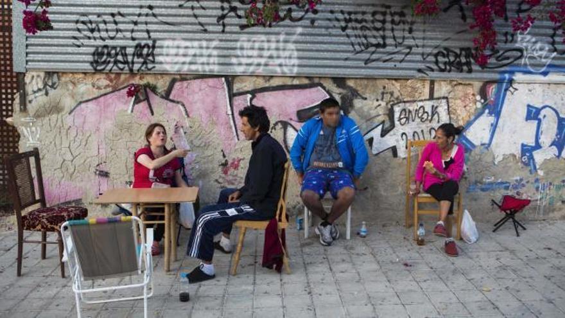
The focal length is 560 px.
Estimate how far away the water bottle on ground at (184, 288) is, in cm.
497.3
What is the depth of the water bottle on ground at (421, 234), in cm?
625.4
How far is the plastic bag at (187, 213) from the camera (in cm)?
609.4
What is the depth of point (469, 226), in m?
6.316
